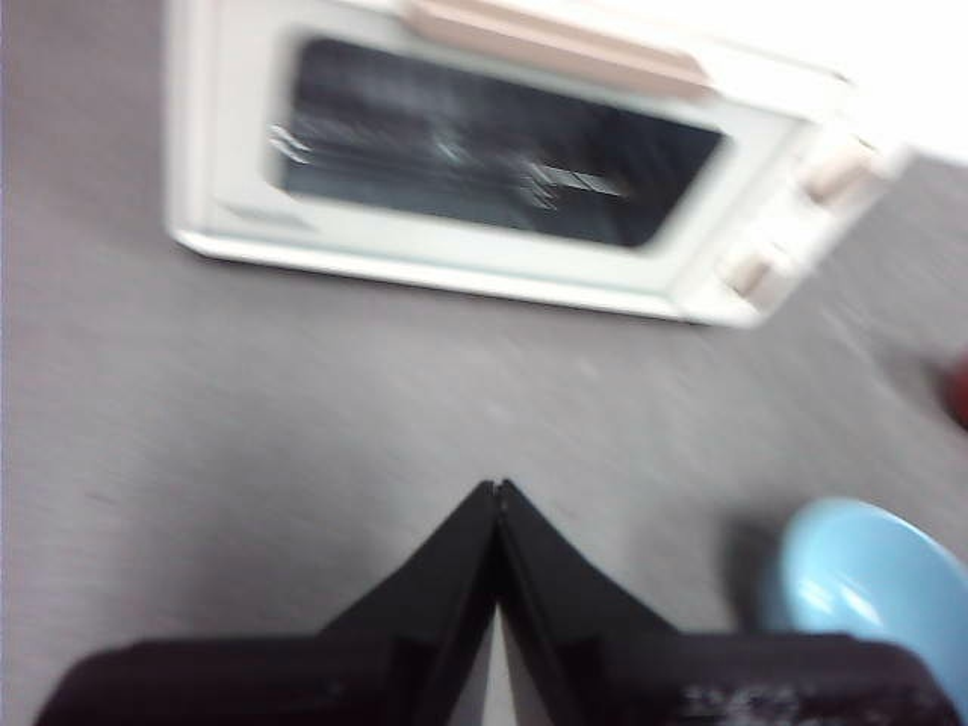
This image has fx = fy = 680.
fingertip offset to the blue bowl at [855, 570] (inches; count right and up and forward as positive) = (+7.6, -6.5, +8.1)
